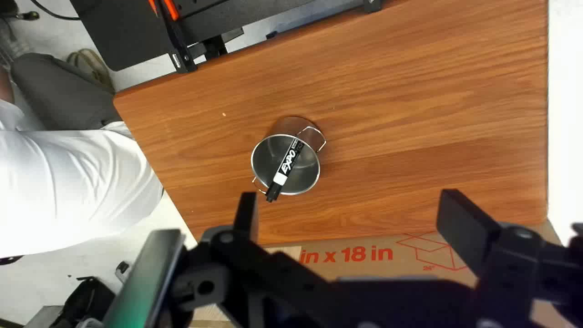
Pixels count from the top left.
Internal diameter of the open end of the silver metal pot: 0.090 meters
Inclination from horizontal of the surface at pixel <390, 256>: 82°
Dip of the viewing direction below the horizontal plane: 55°
